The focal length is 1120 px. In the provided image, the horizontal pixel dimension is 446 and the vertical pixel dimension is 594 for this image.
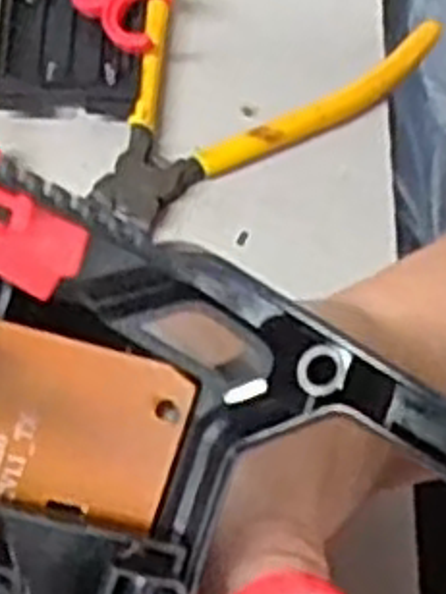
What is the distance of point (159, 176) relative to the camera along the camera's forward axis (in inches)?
15.49

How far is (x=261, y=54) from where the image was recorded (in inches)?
16.89

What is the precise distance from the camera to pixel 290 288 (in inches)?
15.64

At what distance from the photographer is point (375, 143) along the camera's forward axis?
41.1cm

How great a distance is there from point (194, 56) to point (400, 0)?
0.528ft

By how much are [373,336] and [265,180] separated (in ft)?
0.543

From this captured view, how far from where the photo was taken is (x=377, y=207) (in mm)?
405

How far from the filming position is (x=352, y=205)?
15.92 inches

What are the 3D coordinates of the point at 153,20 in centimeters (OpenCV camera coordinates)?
(-2.6, -10.3, 41.5)

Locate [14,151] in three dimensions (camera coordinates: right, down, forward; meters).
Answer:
(-0.077, -0.054, 0.409)

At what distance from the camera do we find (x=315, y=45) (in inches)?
17.03

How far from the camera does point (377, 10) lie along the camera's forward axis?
44.0 cm

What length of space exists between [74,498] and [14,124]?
279 millimetres

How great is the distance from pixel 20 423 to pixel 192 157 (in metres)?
0.267

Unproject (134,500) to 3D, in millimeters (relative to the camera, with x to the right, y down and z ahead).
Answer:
(-12, 27, 150)

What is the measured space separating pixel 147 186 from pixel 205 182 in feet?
0.071

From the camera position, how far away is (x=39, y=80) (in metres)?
0.410

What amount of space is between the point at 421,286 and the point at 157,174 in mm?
156
